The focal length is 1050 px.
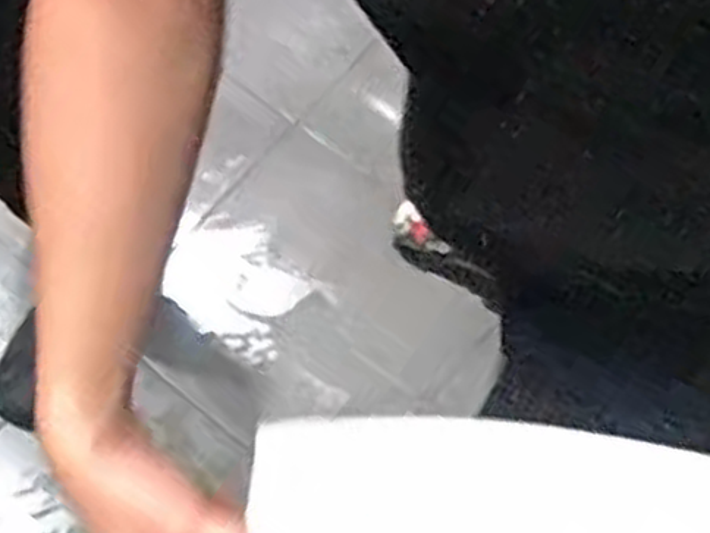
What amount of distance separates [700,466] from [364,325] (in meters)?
0.86

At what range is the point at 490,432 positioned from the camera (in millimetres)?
536

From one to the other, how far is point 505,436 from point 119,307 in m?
0.20

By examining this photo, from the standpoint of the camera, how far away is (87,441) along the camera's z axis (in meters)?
0.48

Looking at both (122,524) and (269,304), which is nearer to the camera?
(122,524)

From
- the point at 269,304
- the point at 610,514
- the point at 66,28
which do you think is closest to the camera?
the point at 66,28

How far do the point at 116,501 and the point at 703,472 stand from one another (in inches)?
11.11

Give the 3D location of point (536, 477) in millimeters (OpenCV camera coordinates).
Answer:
(91, 107, 528)

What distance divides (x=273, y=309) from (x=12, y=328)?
1.077 ft

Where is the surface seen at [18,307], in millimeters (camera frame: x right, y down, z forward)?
(-422, 51, 1302)

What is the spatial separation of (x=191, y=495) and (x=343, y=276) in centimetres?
88.7

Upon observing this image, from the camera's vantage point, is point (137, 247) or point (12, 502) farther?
point (12, 502)

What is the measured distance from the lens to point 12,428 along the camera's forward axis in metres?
1.25

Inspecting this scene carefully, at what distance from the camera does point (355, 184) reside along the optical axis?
1.40m

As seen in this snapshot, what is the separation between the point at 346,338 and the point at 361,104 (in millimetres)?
312

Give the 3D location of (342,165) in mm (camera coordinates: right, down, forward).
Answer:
(-17, -132, 1406)

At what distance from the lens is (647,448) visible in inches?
20.63

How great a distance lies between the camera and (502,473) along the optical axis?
0.53m

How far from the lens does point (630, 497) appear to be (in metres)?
0.52

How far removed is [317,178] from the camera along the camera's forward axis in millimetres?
1398

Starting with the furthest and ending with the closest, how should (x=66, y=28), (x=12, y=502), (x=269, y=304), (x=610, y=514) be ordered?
(x=269, y=304)
(x=12, y=502)
(x=610, y=514)
(x=66, y=28)

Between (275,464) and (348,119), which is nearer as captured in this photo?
(275,464)

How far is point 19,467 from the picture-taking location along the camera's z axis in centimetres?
123.0
